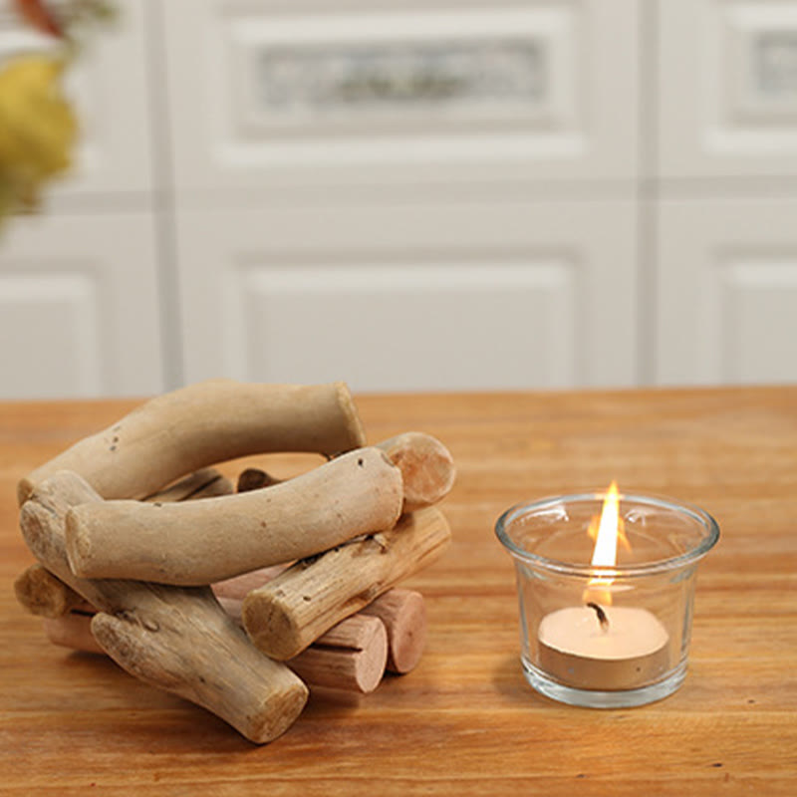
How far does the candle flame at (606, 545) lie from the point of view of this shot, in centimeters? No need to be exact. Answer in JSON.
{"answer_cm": 57}
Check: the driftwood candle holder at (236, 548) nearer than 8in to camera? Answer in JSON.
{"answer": false}
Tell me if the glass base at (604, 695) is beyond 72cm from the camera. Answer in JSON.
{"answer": false}
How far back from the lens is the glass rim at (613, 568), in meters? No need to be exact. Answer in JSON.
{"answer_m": 0.54}
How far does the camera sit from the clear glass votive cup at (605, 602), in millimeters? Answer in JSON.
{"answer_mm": 558}
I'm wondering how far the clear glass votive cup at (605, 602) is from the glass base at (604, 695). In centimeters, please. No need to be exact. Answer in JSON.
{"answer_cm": 3}
